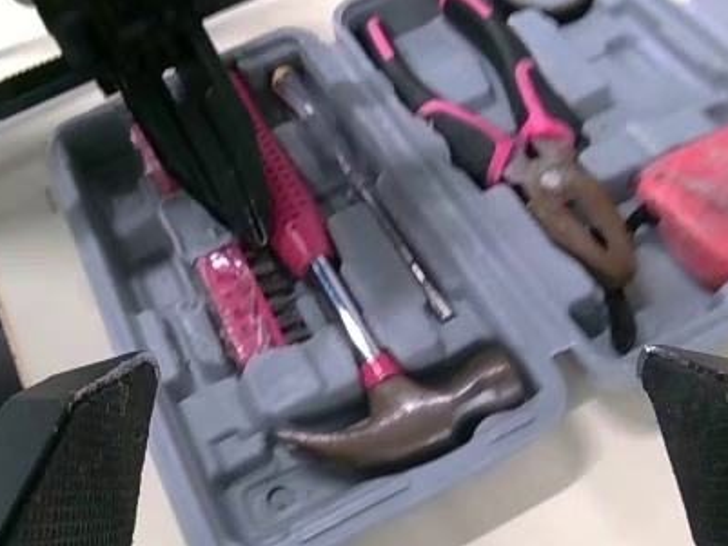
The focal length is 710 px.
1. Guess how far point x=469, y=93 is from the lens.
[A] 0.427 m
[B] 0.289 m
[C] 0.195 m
B
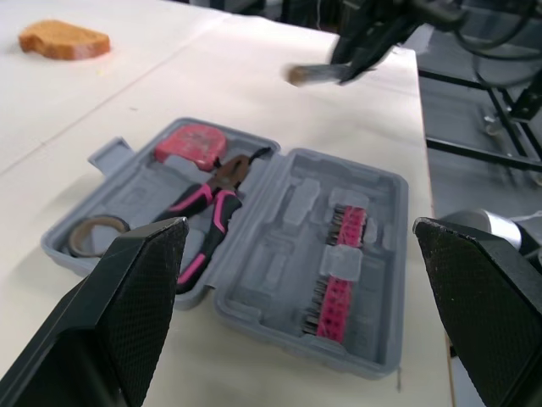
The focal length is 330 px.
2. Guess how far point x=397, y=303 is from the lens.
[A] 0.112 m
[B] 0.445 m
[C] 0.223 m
C
